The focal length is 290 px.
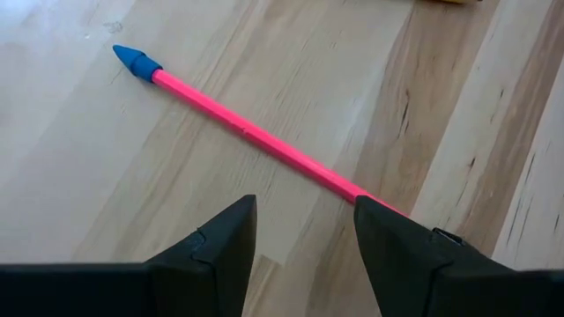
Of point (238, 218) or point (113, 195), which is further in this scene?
point (113, 195)

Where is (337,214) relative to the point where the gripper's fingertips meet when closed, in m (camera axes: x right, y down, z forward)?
(0.015, 0.006, 0.027)

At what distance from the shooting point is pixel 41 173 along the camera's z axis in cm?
13.4

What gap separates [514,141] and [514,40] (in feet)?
0.19

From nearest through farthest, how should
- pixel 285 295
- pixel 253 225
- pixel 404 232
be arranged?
pixel 404 232, pixel 253 225, pixel 285 295

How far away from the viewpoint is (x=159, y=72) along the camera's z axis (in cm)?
13.8

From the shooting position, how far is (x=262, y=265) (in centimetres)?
13.1

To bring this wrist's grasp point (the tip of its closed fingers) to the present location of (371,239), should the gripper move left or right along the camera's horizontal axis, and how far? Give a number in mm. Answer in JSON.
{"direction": "right", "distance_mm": 17}

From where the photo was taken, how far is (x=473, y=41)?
0.516 ft

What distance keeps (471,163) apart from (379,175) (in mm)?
49

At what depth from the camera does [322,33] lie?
0.15m

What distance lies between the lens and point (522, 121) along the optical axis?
15.0 centimetres

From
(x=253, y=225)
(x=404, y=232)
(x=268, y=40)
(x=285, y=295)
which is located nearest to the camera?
(x=404, y=232)

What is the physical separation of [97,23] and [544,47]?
0.803ft

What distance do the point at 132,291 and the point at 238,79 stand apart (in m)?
0.13

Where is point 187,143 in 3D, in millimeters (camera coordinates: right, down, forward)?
(-47, -8, 139)

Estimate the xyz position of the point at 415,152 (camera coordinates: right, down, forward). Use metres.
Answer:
(0.066, -0.004, 0.144)

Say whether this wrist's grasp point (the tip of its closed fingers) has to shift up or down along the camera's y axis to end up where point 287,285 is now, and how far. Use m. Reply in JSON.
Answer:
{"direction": "down", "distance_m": 0.038}

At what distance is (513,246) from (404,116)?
0.08 meters

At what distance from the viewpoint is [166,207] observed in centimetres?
13.4

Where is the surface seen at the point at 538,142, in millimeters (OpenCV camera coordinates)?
(134, -10, 148)

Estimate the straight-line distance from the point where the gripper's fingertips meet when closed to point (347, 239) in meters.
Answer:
0.04

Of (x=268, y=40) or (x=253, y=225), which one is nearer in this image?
(x=253, y=225)

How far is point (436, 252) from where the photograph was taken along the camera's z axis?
0.06 metres

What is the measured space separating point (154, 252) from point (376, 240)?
3.90 inches

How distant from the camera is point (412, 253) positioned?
6.7 centimetres

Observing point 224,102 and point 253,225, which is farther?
point 224,102
